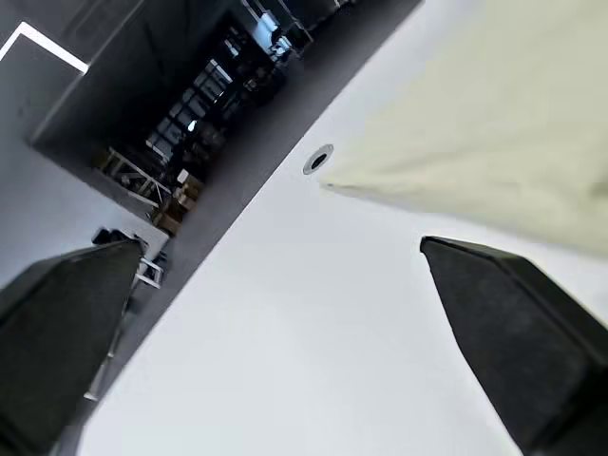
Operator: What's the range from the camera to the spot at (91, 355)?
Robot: ~2.8 inches
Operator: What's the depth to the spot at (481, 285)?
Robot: ~2.6 inches
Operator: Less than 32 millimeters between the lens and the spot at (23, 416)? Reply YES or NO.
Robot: NO
